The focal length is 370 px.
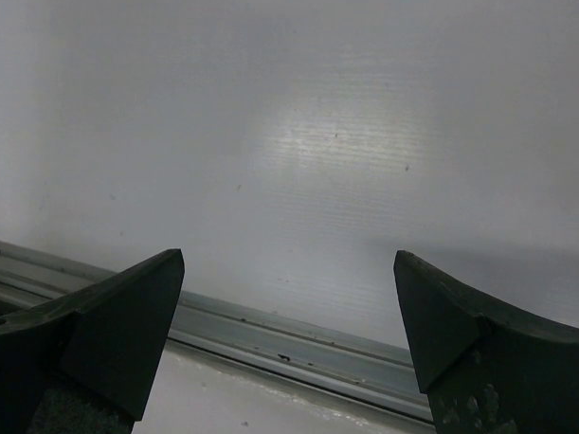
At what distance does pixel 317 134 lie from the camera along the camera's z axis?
0.966 feet

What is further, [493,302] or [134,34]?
[134,34]

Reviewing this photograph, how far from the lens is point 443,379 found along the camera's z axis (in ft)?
0.320

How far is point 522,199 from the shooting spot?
236mm

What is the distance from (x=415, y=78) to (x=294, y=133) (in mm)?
101

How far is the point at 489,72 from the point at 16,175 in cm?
54.3

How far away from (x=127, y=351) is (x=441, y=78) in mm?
246

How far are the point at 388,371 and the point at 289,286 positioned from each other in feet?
0.344

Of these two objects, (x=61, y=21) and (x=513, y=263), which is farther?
(x=61, y=21)

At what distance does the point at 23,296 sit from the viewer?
1.683 ft

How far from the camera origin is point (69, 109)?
0.424 m

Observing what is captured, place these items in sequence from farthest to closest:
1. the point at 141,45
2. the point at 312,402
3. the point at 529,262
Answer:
the point at 141,45, the point at 312,402, the point at 529,262

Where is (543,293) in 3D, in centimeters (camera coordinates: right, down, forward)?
(16.7, 5.0, 23.7)

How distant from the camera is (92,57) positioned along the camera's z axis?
1.305ft

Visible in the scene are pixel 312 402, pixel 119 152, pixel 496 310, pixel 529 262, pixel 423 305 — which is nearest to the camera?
pixel 496 310

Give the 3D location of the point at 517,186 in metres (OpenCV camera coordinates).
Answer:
(0.149, -0.020, 0.236)

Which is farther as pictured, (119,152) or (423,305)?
(119,152)

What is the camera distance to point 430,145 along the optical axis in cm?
25.7

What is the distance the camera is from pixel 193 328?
385mm

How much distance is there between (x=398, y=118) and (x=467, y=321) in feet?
0.685

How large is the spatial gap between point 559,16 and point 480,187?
111 mm

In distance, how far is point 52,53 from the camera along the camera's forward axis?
1.396ft

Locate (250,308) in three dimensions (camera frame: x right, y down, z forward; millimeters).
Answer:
(-35, 84, 344)
